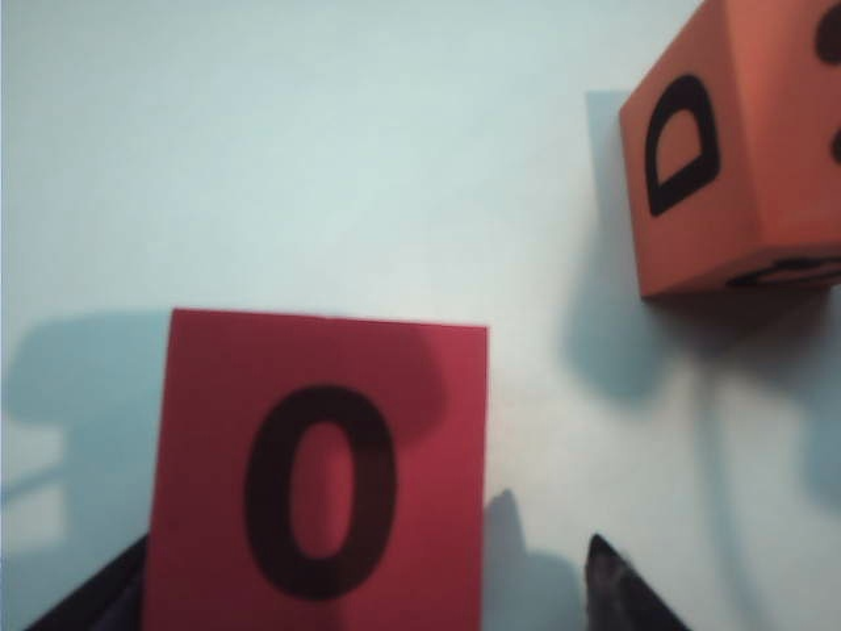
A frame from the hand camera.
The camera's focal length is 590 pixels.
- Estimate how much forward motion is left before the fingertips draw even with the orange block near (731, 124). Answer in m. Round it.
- Roughly 0.05 metres ahead of the tips.
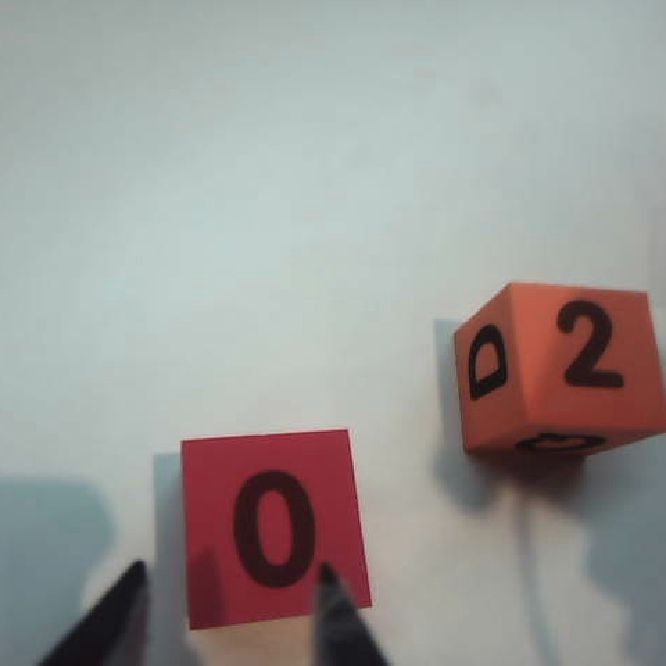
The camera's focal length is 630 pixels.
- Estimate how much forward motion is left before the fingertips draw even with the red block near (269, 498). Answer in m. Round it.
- Roughly 0.07 metres ahead of the tips.
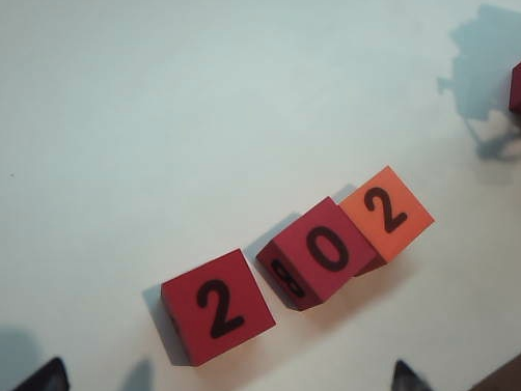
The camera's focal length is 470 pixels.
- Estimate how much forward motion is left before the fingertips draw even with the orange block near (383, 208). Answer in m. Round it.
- Roughly 0.20 metres ahead of the tips.
